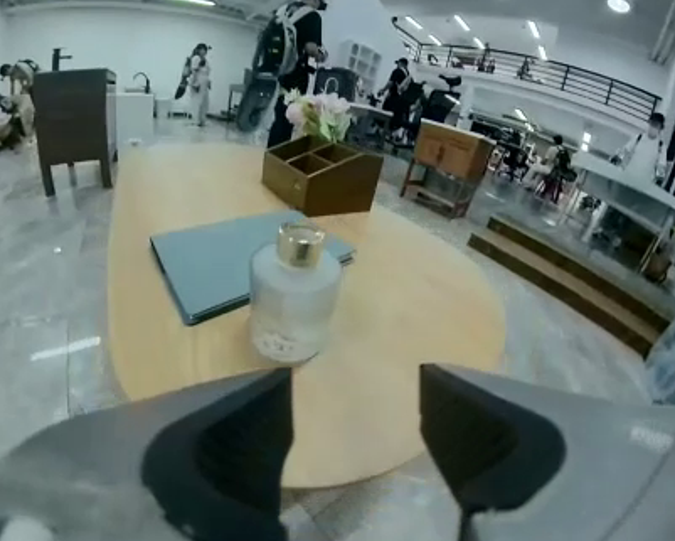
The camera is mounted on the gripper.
Prompt: How far back from the lens is the container @ [292, 300]?
A) 0.16 m
B) 0.09 m
Response: A

Prompt: what is distance of the spot at [453, 231] to the camera
A) 8.80 m
B) 0.86 m
C) 4.05 m
D) 1.86 m
Response: D

Prompt: Going by depth from the camera, is the spot at [223, 327] the nearer one relative to the spot at [426, 194]?
A) No
B) Yes
Response: B

Prompt: Guess how far the spot at [263, 74] is from the lens.
A) 6.06 m
B) 1.47 m
C) 3.78 m
D) 2.35 m
Response: B

Prompt: As seen in the photo, which lies farther from the camera: the spot at [465, 182] or the spot at [366, 356]?
A) the spot at [465, 182]
B) the spot at [366, 356]
Response: A

Prompt: Tell me how far into the scene the spot at [524, 346] sits, measured from the camera.
A) 2.45 m
B) 0.93 m
C) 1.51 m
Response: B

